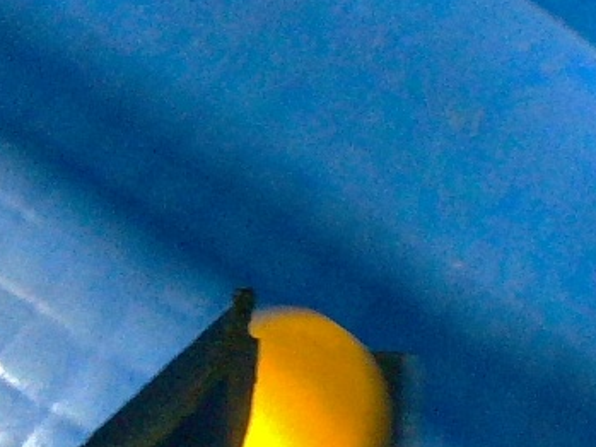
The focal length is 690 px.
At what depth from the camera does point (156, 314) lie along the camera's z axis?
0.219 m

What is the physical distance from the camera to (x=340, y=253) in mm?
229

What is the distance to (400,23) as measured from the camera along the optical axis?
0.798ft

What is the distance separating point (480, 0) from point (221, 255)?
132 millimetres

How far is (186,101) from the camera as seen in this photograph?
0.235 metres

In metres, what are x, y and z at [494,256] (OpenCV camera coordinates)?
(0.068, 0.012, 0.232)

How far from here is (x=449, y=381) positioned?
0.224 meters

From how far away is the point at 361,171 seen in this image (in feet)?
0.768

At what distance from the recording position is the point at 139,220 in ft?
0.740

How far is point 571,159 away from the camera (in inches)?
9.37

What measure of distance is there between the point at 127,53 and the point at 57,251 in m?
0.069

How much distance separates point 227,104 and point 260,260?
0.054 metres

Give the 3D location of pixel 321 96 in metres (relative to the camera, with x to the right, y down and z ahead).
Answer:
(0.008, -0.044, 0.238)

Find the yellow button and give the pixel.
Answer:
(304, 413)

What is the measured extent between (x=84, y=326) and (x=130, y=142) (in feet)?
0.194
